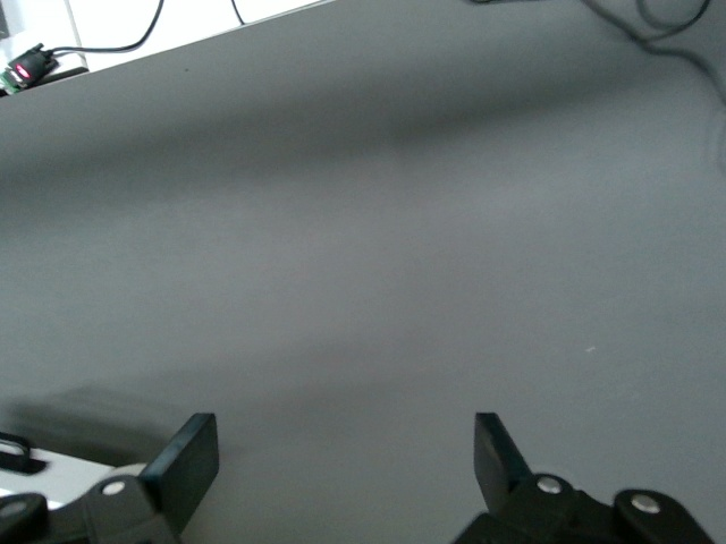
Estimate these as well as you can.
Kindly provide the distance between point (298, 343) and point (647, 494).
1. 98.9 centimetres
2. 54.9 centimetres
2
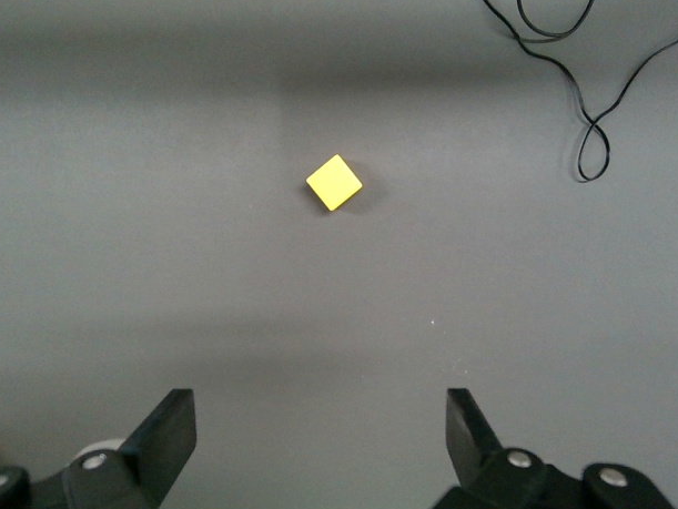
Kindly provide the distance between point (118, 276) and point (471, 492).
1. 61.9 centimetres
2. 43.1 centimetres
1
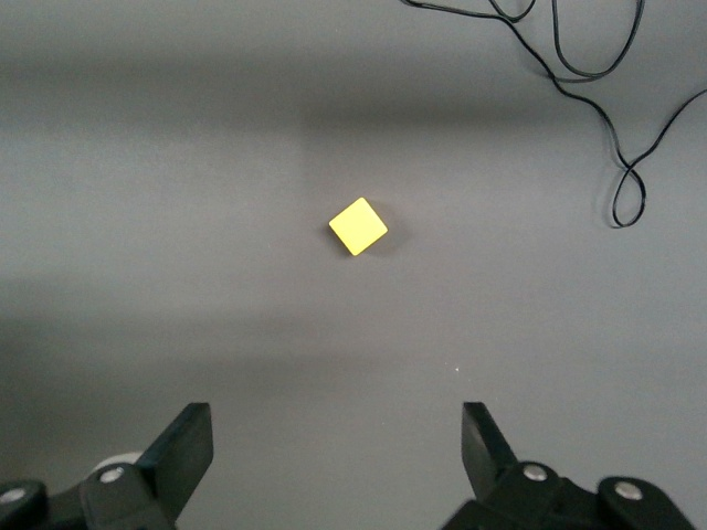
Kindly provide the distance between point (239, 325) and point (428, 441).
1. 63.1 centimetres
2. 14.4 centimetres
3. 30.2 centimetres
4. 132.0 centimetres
3
